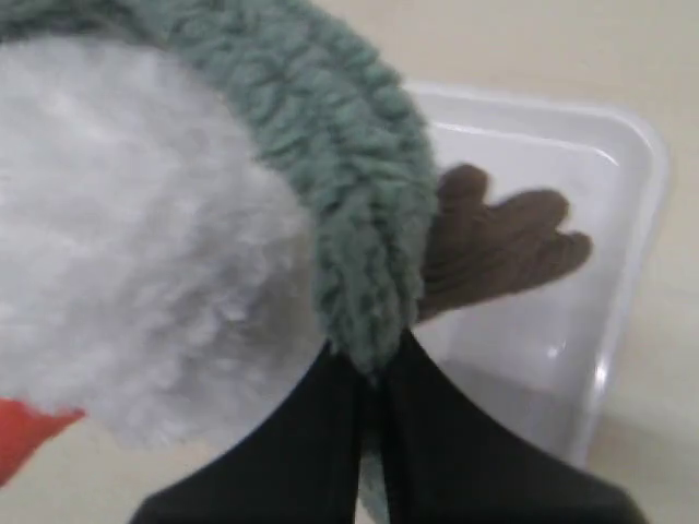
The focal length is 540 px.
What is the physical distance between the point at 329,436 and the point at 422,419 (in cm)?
1.4

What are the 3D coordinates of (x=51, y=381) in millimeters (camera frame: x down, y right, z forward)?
(31, -64, 117)

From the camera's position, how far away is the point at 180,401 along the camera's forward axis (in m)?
0.125

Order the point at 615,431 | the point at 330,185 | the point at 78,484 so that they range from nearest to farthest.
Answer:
1. the point at 330,185
2. the point at 615,431
3. the point at 78,484

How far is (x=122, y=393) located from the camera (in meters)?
0.122

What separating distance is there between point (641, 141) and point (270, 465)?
23.3cm

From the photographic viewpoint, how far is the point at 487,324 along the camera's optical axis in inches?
9.68

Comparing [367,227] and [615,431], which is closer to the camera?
[367,227]

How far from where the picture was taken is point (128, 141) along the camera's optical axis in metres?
0.112

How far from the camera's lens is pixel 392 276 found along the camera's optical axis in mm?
107

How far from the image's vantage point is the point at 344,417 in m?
0.079

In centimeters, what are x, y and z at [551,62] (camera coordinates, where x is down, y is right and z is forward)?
(-8.6, 9.8, 26.3)

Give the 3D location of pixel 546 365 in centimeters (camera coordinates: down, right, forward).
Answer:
(5.4, 8.6, 23.4)

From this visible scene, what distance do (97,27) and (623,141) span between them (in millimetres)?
216

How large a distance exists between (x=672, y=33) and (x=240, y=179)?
23.1 cm

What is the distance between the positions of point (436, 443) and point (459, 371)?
184 millimetres

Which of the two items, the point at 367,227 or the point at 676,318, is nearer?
the point at 367,227

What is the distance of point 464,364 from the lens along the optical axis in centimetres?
24.6

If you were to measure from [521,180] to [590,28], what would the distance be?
0.081 meters

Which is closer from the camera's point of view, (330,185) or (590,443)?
(330,185)

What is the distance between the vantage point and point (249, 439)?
0.073m

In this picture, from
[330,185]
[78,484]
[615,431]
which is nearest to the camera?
[330,185]

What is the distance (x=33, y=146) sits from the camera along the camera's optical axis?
4.38 inches
